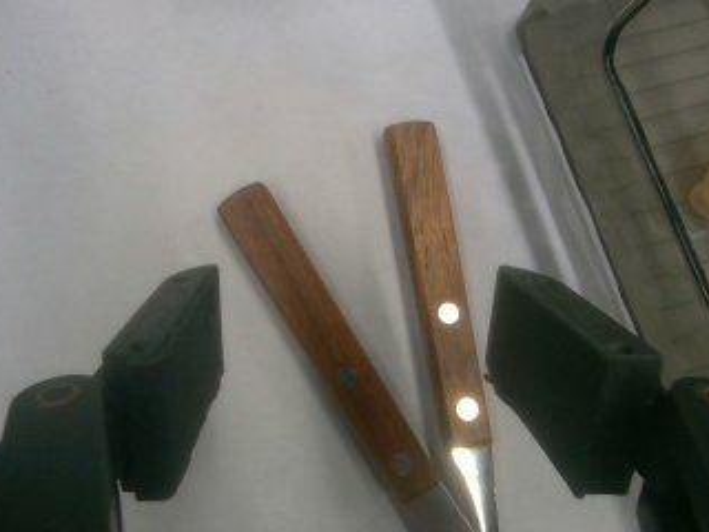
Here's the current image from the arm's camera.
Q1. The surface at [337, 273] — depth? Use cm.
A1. 14.9 cm

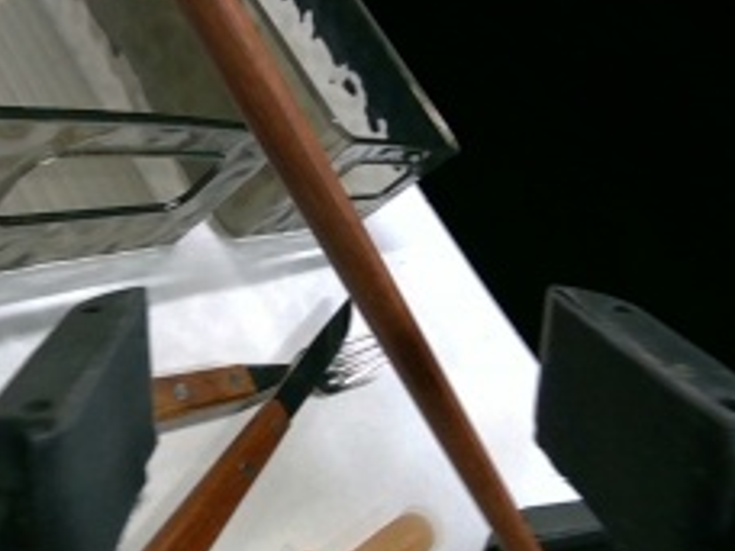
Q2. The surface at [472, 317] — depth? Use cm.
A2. 50.1 cm

